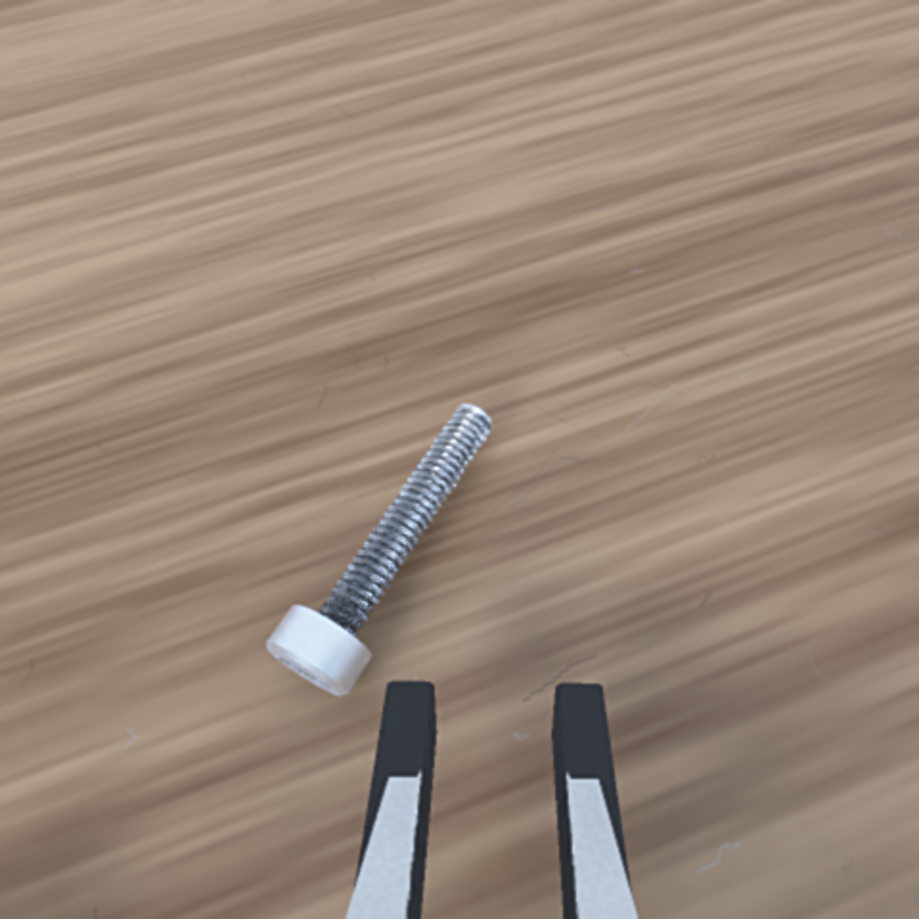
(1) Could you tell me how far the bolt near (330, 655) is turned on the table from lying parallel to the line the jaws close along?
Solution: 62°
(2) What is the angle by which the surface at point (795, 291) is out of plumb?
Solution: 90°
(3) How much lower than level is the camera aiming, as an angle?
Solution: 57°
